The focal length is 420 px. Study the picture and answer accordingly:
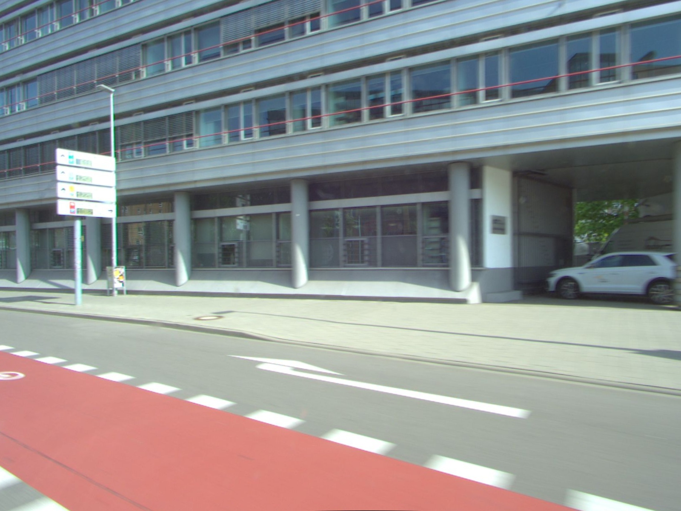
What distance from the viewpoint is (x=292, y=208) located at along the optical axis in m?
16.5

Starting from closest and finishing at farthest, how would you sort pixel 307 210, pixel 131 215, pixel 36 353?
pixel 36 353, pixel 307 210, pixel 131 215

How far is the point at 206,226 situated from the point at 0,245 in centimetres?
1680

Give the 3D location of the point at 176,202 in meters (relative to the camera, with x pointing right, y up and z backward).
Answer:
(-7.04, 2.16, -18.51)

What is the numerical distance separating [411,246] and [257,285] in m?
6.26

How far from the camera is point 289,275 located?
16329mm

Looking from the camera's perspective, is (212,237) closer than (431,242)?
No

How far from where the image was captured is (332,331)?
30.2ft

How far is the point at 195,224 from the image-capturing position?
19.2m

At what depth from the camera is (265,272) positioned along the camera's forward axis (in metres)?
17.0

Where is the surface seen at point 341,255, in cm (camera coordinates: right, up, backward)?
(6, 0, -1559)

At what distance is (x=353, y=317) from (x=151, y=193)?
12.5 m

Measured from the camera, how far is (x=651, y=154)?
11.8m

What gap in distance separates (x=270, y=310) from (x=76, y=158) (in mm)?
9269

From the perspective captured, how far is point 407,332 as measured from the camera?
28.8 feet

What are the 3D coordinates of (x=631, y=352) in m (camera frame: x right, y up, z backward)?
(4.86, -1.56, -6.67)

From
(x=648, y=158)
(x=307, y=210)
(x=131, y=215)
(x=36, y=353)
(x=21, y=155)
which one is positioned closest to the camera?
(x=36, y=353)

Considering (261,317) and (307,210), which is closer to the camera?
(261,317)

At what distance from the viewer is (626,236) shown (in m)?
17.1

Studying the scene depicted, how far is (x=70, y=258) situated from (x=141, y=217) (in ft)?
20.1

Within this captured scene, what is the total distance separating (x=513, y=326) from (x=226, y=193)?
13.3m

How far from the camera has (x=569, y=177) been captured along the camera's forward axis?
15217 millimetres

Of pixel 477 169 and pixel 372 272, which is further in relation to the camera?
pixel 372 272
